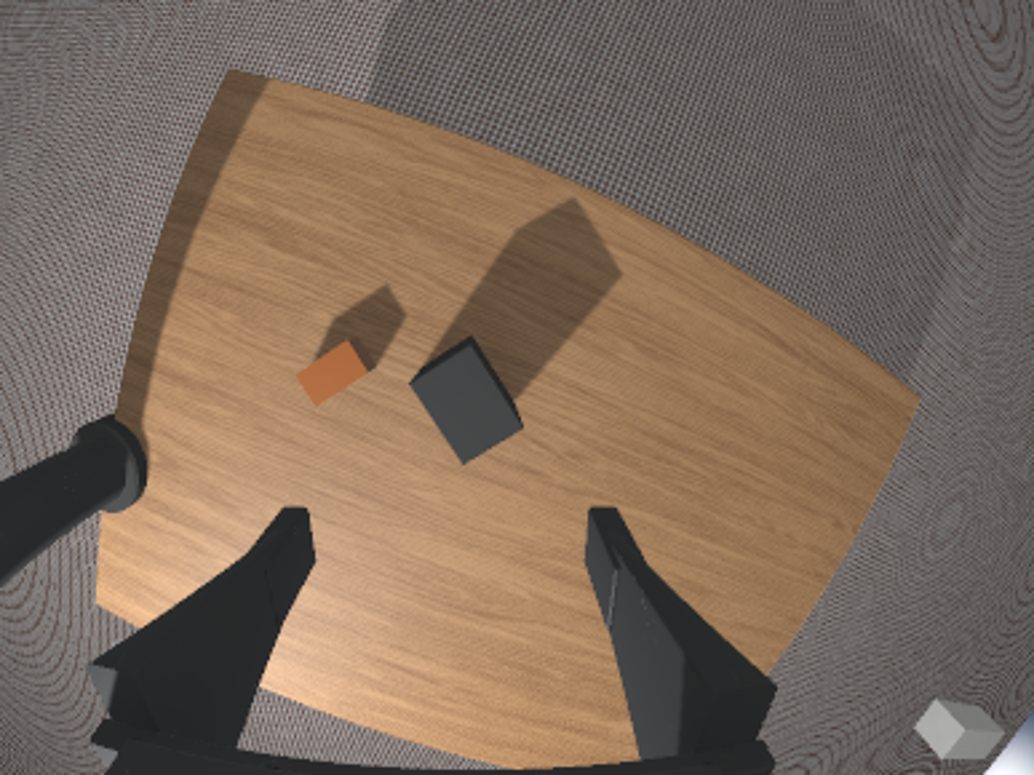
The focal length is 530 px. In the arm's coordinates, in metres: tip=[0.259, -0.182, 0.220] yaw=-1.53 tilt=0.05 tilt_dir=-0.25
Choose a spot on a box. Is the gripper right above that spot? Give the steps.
Box: pixel (466, 399)
Going straight down, the gripper lands at: (462, 403)
Gap right in the picture ≈ 0.002 m
Gap up in the picture ≈ 0.003 m
Picture right, in the arm's axes = (cos(yaw), sin(yaw)) = (cos(-1.53), sin(-1.53)) = (0.041, -0.999)
Picture up, in the arm's axes = (-sin(yaw), cos(yaw)) = (0.999, 0.041)
Move = gap right × picture right + gap up × picture up = 0.002 × (0.041, -0.999) + 0.003 × (0.999, 0.041) = (0.003, -0.002) m
Goal = tip + move = (0.259, -0.182) + (0.003, -0.002) = (0.262, -0.184) m
Distance to move = √(0.003² + (-0.002)²) = 0.004 m
Lined up (within 0.02 m)? 0.004 < 0.02, so yes
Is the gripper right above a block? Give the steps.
Block: pixel (335, 370)
Going straight down, the gripper lands at: (462, 403)
Gap right in the picture ≈ -0.093 m
Gap up in the picture ≈ 0.017 m
Picture right, in the arm's axes = (cos(yaw), sin(yaw)) = (cos(-1.53), sin(-1.53)) = (0.041, -0.999)
Picture up, in the arm's axes = (-sin(yaw), cos(yaw)) = (0.999, 0.041)
Move = gap right × picture right + gap up × picture up = -0.093 × (0.041, -0.999) + 0.017 × (0.999, 0.041) = (0.013, 0.094) m
Goal = tip + move = (0.259, -0.182) + (0.013, 0.094) = (0.272, -0.088) m
Distance to move = √(0.013² + 0.094²) = 0.095 m
Lined up (within 0.02 m)? 0.095 ≥ 0.02, so no
